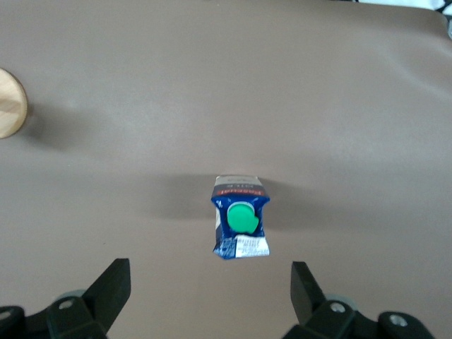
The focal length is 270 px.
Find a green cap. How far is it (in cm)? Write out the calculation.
Location: (242, 220)
Edge pixels: (227, 217), (258, 217)
Span in the image = 258 - 227 = 31 px
Actual span ~ 3.5 cm
Distance = focal length * actual span / span in the image = 270 * 3.5 / 31 = 30.5 cm
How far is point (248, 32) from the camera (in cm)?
47.6
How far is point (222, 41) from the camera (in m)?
0.478
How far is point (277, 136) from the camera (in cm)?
49.6
